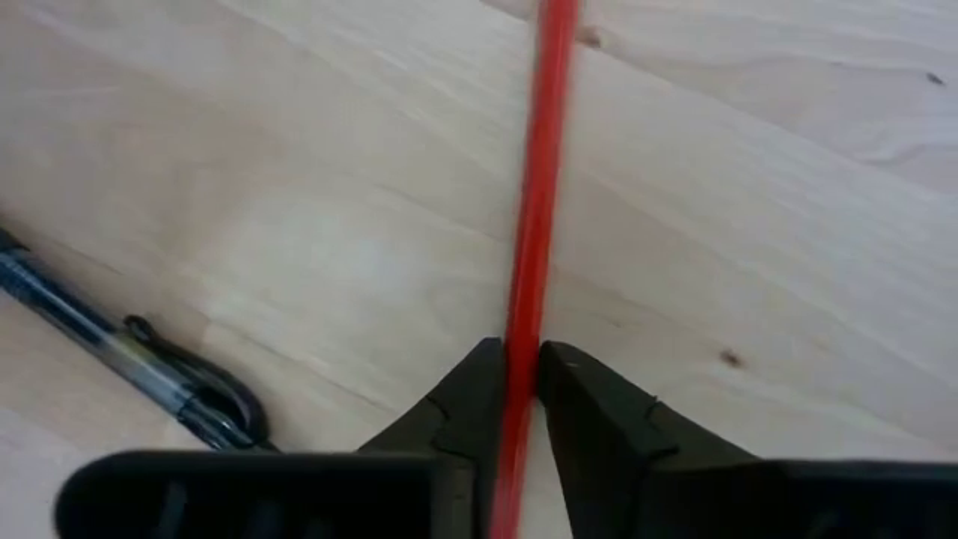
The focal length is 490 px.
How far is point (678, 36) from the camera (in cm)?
8.3
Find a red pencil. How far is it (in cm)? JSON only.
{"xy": [524, 313], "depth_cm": 8.9}
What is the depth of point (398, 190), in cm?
8.7
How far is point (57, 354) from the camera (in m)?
0.093
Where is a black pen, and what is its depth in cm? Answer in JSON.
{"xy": [195, 390], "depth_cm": 8.9}
